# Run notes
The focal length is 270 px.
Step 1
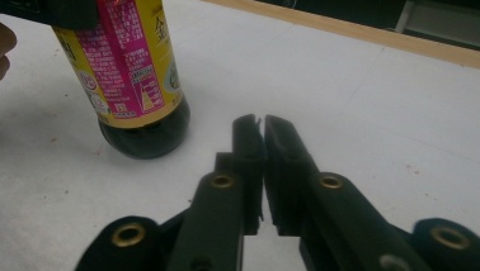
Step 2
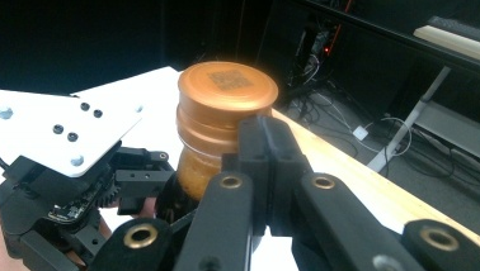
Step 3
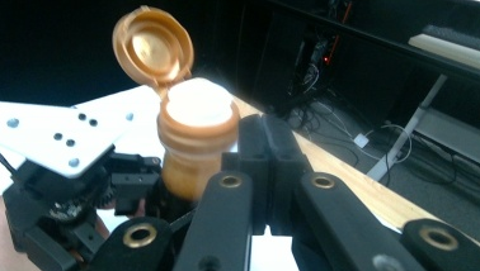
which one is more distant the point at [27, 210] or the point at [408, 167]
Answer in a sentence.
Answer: My answer is the point at [408, 167].
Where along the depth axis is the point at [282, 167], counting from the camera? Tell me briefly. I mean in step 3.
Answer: Looks like 0.076 meters.
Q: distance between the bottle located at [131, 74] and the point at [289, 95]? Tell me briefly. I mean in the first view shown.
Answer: About 0.152 meters.
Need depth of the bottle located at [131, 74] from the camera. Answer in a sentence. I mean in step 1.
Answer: The depth is 0.151 meters.
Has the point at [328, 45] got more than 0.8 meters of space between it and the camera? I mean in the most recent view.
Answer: yes
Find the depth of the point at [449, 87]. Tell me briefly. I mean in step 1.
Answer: Depth: 0.270 meters.
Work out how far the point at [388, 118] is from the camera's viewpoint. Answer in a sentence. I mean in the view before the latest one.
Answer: I'd estimate 1.558 meters.
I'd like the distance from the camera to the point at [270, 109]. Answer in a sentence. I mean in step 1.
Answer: It's 0.243 meters away.
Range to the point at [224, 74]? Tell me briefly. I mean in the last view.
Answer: Approximately 1.445 meters.
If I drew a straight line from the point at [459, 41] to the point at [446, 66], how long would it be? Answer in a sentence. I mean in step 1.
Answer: The distance is about 1.332 meters.
